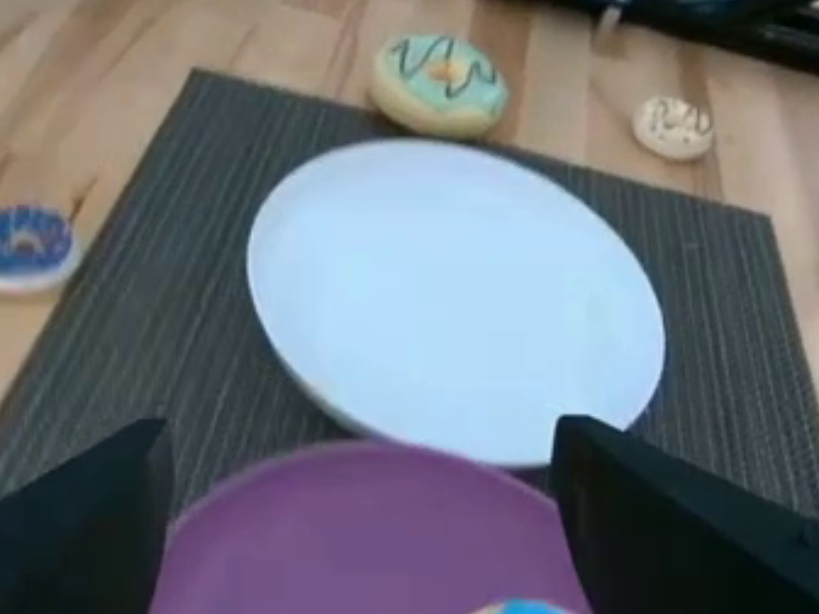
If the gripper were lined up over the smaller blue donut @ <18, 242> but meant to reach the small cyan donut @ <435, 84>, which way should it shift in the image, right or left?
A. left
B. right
B
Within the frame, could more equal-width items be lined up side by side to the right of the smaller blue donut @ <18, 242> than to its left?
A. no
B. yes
B
